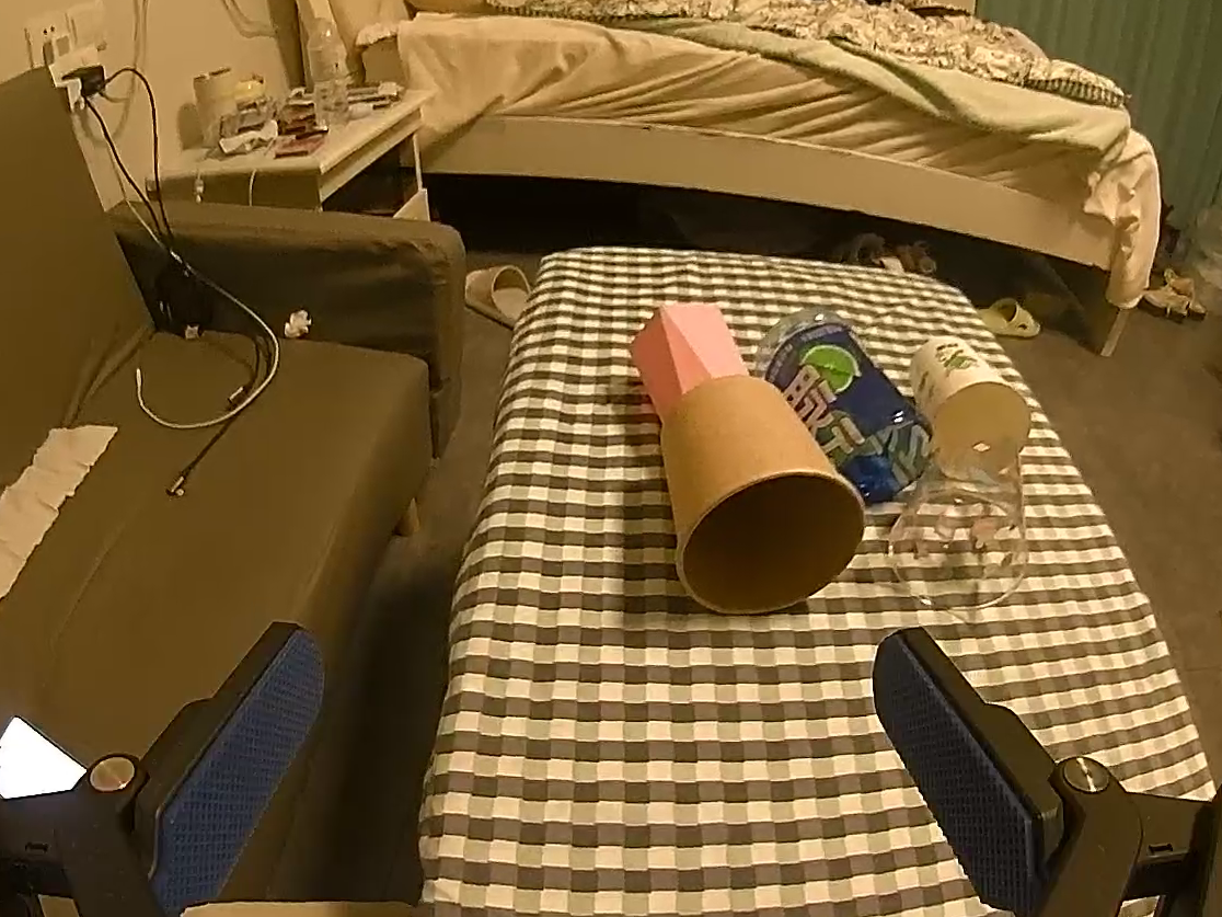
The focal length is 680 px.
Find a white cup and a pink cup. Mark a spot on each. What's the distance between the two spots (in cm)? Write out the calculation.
White cup: at (967, 392), depth ≈ 34.9 cm
Pink cup: at (688, 348), depth ≈ 37.5 cm
Gap across the image ≈ 16.6 cm
Depth gap = 37.5 − 34.9 = 2.6 cm
Straight-line distance = √(gap across the image² + depth gap²) = √(16.6² + 2.6²) = 16.8 cm
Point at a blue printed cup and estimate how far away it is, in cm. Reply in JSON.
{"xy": [846, 392], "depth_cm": 34.1}
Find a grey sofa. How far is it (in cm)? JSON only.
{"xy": [20, 458], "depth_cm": 61.9}
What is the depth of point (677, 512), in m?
0.297
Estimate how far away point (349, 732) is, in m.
0.746
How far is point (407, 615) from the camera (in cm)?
88.3
